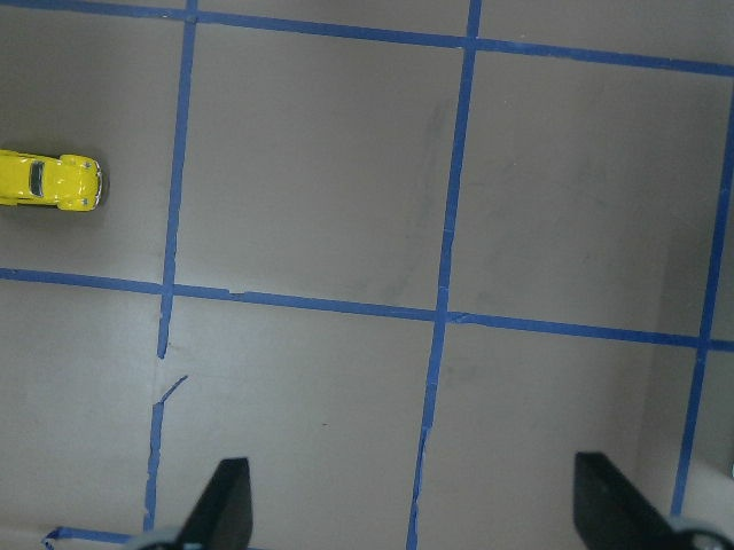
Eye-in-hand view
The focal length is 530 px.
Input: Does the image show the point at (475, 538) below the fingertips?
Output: yes
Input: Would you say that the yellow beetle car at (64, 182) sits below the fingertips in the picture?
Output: no
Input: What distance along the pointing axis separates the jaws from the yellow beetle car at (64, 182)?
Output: roughly 29.8cm
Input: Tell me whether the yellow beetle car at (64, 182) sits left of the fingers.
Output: yes
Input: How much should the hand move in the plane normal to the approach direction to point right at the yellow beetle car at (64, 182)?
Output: left: 26.8cm; up: 10.3cm
